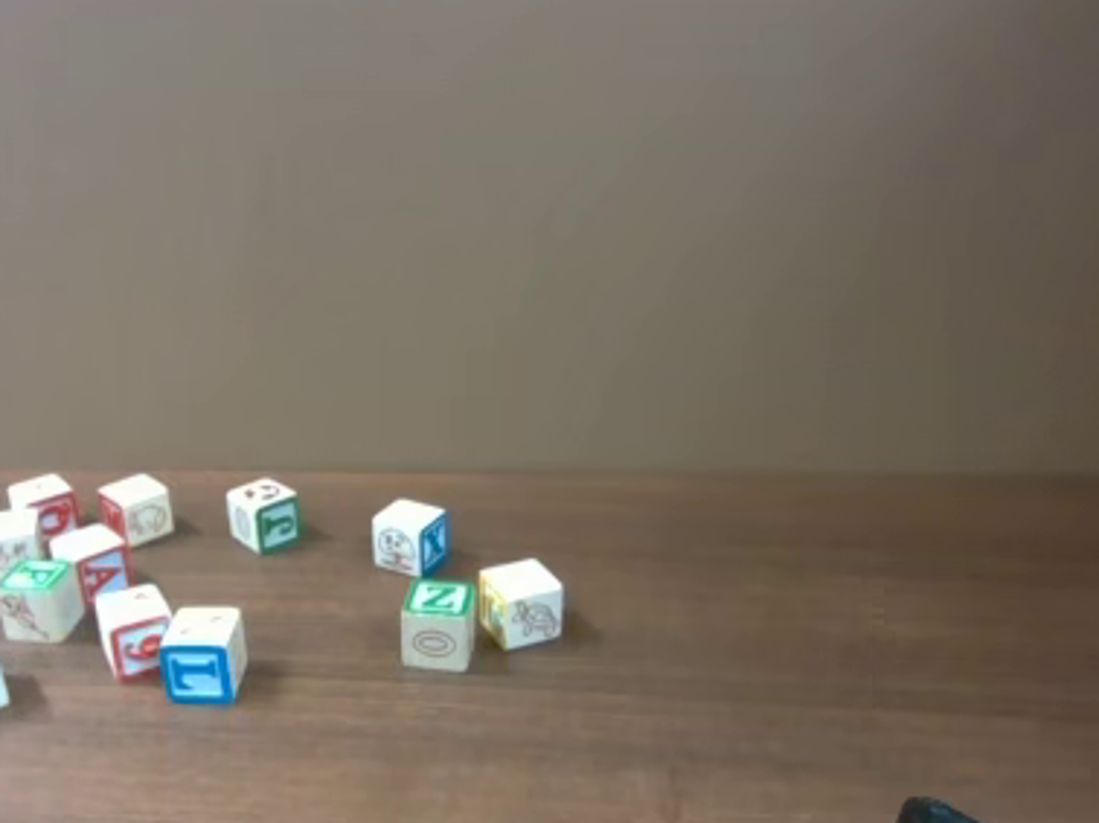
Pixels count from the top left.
Measure the width of the blue-edged cube at (202,644) from the image. Answer in cm. Reply in plain English.

The blue-edged cube at (202,644) is roughly 3.6 cm across.

